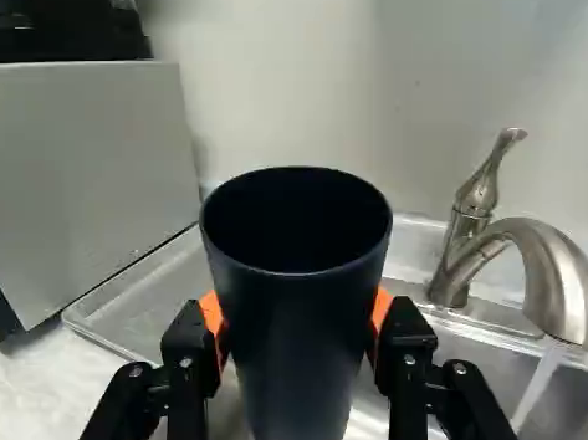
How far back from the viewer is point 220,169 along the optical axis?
645 millimetres

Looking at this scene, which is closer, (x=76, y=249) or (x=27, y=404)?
(x=27, y=404)

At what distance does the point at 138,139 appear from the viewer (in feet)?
1.504

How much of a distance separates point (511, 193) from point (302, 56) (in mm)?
387

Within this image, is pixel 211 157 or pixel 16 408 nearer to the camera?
pixel 16 408

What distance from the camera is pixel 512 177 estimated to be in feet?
1.442

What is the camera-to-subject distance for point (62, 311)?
39.3 cm

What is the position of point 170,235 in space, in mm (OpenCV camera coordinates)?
(-232, 31, 560)

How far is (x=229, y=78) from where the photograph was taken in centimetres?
55.1

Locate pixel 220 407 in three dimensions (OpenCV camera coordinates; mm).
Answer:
(-99, 252, 388)

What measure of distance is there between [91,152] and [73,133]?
0.031 meters

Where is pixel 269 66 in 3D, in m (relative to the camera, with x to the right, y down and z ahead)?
(-0.042, -0.259, 0.514)

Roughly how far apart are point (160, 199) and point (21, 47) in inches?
10.14

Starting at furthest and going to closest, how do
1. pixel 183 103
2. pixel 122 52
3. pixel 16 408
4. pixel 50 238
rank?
1. pixel 183 103
2. pixel 122 52
3. pixel 50 238
4. pixel 16 408

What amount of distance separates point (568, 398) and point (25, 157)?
71.8 centimetres

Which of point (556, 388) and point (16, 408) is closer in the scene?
point (16, 408)

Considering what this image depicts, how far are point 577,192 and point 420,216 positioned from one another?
0.210m

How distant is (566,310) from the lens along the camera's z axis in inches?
7.44

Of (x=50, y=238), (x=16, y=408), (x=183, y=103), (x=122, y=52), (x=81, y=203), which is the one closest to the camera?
(x=16, y=408)

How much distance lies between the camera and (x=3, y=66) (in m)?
0.296

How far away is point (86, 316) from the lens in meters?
0.412

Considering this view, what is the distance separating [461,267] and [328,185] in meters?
0.312

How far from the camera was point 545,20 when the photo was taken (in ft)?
1.178
